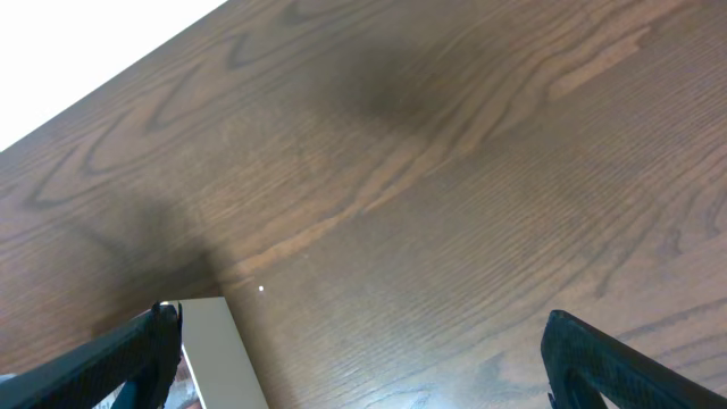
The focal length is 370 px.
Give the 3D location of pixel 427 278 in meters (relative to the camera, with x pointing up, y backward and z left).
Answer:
(-0.075, -0.364, -0.067)

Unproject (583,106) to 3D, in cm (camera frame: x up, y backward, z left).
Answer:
(9.7, -36.5, -22.3)

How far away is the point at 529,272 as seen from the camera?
13.61 inches

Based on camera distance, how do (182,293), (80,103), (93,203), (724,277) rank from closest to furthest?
(724,277) < (182,293) < (93,203) < (80,103)

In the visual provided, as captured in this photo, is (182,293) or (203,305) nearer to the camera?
(203,305)

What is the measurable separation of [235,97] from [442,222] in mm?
293

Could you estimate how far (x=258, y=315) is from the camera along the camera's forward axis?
393mm

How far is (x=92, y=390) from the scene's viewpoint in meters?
0.067

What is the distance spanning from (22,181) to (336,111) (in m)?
0.452

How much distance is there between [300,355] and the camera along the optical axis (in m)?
0.376

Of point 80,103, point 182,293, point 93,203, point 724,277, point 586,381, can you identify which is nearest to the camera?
point 586,381

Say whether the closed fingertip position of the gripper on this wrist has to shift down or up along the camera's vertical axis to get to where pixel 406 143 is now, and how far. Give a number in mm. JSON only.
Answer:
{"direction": "up", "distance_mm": 98}

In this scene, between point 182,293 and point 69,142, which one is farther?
point 69,142

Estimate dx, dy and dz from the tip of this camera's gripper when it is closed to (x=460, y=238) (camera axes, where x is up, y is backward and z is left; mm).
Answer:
(0, -270, -100)

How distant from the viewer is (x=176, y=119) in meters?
0.468

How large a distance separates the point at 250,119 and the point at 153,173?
14.1 cm

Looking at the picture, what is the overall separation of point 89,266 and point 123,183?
0.360ft

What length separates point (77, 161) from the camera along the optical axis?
1.605 ft

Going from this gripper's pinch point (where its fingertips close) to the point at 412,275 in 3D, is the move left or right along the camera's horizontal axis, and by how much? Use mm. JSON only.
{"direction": "right", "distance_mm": 53}

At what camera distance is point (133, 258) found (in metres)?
0.440

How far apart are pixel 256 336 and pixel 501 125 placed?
339 mm

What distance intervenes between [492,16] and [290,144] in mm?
267

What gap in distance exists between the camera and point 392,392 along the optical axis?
35.0cm

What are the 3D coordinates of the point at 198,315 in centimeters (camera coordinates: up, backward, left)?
(-10.6, -34.7, 15.3)

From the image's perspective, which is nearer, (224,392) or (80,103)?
(224,392)

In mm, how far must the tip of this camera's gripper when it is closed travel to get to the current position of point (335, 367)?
301

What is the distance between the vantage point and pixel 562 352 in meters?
0.085
